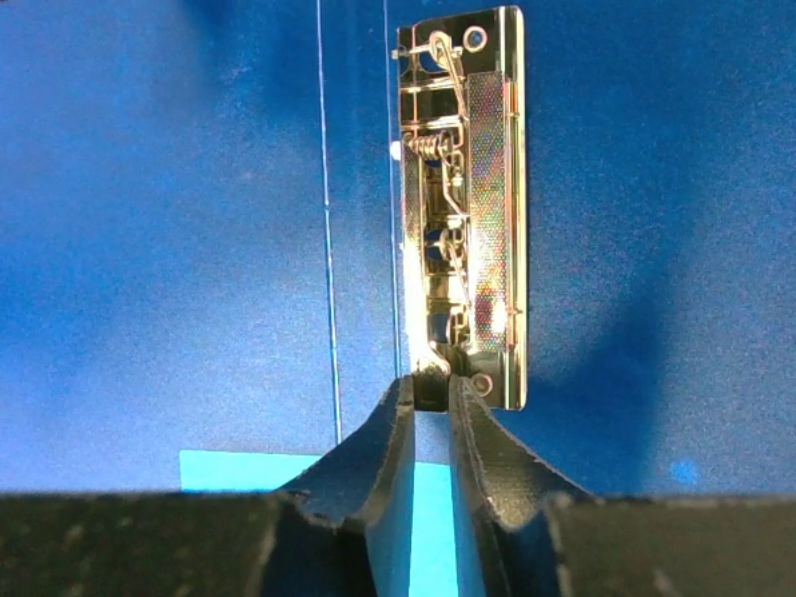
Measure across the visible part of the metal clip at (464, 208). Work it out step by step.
Real size ≈ 3.2 cm
Edge pixels: (403, 210), (526, 207)
Size in the image = sqrt((526 - 403)^2 + (210 - 207)^2) = 123 px
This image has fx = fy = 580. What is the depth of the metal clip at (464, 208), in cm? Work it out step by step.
Distance from the camera = focal length * real size / size in the image = 580 * 3.2 / 123 = 15.1 cm
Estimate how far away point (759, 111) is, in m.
0.13
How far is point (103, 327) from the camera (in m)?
0.19
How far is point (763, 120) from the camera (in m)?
0.13
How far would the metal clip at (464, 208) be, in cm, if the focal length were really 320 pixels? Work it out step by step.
Distance from the camera = focal length * real size / size in the image = 320 * 3.2 / 123 = 8.3 cm
